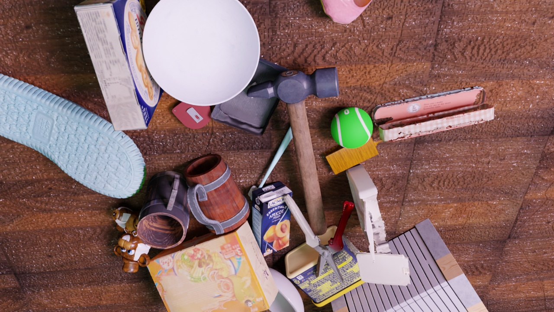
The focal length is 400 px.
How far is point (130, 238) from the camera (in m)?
0.67
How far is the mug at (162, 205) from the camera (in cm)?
64.2
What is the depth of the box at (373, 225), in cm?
65.9
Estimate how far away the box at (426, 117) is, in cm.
63.5
